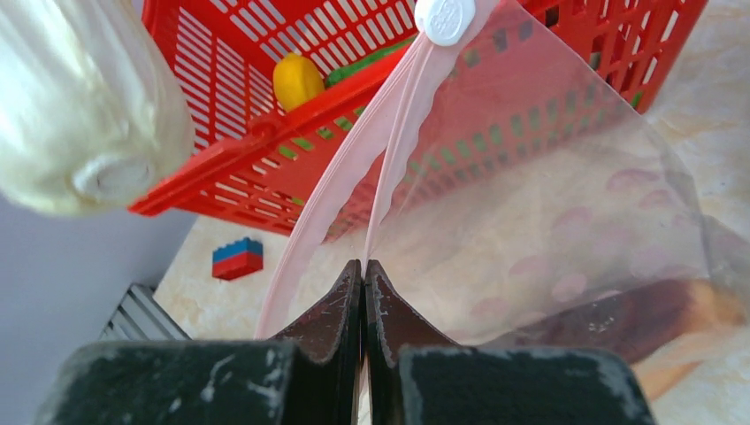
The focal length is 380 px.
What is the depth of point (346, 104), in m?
0.229
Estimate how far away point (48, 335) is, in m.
0.573
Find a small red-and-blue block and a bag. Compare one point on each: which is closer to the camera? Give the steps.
Small red-and-blue block: pixel (238, 257), depth ≈ 50.9 cm
Bag: pixel (555, 234), depth ≈ 32.0 cm
Compare the depths: 32.0 < 50.9
Answer: bag
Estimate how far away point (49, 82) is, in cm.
12.1
